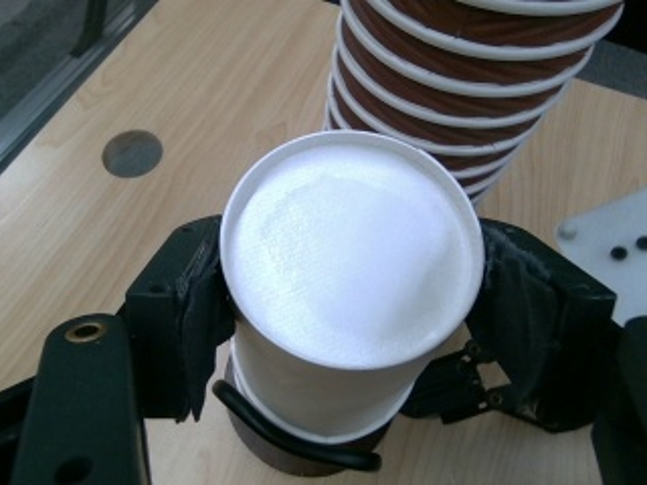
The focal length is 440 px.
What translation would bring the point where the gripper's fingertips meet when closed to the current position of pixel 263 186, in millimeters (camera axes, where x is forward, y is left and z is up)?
(-18, 17, 20)

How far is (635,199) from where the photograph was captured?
14.0 cm

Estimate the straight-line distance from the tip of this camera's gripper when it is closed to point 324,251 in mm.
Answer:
23

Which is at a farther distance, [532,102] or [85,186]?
[85,186]

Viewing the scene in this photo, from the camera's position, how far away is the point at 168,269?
7.8 centimetres

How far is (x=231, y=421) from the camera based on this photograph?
10.25 inches

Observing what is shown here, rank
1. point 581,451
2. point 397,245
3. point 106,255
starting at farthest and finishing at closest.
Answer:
point 106,255 → point 581,451 → point 397,245

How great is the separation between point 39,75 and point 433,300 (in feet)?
4.991

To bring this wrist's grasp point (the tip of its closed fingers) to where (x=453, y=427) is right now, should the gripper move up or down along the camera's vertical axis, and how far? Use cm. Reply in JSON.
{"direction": "down", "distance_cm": 10.9}

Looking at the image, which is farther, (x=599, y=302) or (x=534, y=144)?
(x=534, y=144)

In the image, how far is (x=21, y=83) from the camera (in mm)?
1223

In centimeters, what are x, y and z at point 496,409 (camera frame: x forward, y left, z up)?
(20.6, -8.0, -7.7)

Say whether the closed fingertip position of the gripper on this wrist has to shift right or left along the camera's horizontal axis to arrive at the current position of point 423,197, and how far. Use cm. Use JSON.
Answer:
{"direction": "right", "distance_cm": 1.8}

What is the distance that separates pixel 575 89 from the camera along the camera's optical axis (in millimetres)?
423

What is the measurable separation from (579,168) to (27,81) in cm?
143.0

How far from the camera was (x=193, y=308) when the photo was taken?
0.075 meters

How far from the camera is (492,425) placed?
28.1cm

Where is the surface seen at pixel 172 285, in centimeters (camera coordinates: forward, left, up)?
(7.2, 2.5, -0.7)

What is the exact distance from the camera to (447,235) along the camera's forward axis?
0.312ft

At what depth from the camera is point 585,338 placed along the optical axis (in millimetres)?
74

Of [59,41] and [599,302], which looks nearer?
[599,302]

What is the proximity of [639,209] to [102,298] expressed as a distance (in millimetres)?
302

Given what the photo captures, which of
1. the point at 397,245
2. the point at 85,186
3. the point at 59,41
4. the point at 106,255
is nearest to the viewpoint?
the point at 397,245

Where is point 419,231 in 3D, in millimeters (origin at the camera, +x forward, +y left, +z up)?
(95, -20, 2)

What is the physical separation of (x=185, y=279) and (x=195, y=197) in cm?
27.9

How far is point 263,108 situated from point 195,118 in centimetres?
6.1
